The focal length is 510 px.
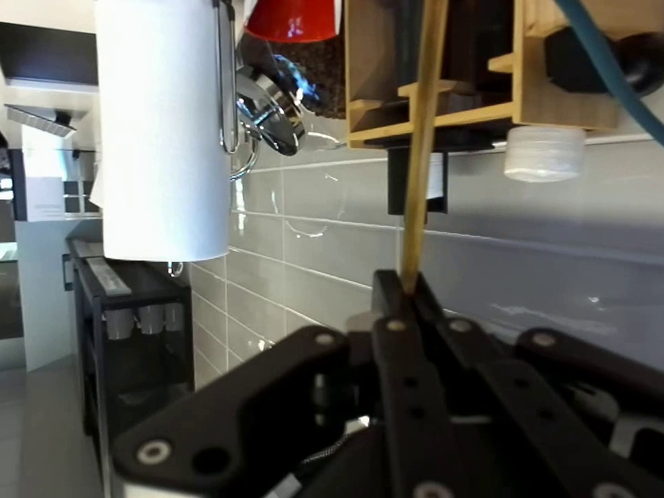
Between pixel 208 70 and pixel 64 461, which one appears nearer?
pixel 208 70

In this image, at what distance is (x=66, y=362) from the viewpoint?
11.169 feet

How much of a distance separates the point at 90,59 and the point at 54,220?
2.462 meters

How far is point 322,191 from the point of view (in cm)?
96.8

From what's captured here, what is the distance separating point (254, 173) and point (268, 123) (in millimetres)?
608

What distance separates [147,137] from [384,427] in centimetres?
51.8

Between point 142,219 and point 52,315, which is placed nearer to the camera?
point 142,219

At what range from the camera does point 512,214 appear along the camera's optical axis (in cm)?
57.1

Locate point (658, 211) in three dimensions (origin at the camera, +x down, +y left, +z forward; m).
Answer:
(-0.032, -0.273, 0.442)

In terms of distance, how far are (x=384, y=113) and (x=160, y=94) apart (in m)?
0.249

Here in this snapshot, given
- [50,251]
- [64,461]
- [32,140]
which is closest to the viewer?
[32,140]

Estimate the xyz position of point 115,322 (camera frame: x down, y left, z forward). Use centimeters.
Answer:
(27.1, 79.5, 182.6)

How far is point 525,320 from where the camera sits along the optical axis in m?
0.570

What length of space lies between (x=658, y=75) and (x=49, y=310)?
3584 mm

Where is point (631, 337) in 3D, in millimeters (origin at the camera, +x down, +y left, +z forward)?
(80, -269, 471)

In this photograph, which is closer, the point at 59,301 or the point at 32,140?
the point at 32,140

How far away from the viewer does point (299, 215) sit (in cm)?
106.7

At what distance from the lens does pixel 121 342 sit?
1855mm

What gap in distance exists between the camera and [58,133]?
1658mm

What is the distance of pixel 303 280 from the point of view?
107.4 centimetres

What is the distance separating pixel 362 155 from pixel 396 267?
19.6 centimetres

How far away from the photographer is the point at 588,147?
0.490 metres

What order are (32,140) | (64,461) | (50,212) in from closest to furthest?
(32,140), (64,461), (50,212)
